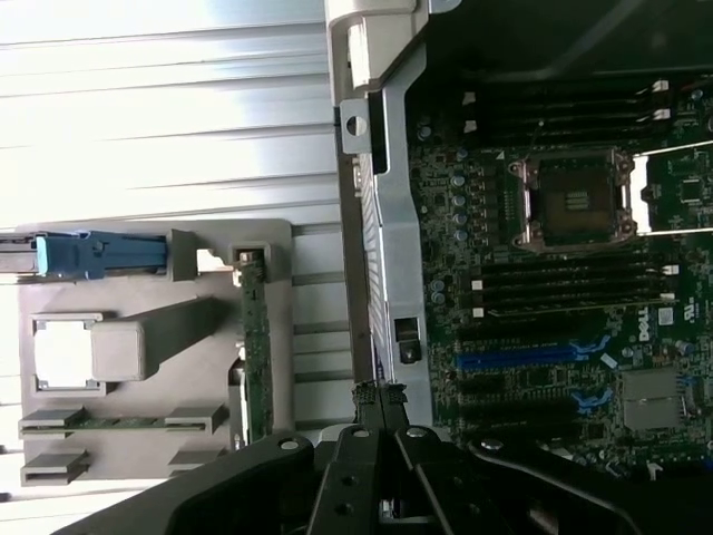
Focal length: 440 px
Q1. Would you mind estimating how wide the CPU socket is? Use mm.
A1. The CPU socket: about 83 millimeters.

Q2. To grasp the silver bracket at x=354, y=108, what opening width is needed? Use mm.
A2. Maybe 13 millimeters.

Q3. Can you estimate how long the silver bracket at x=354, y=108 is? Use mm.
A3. 24 millimeters or so.

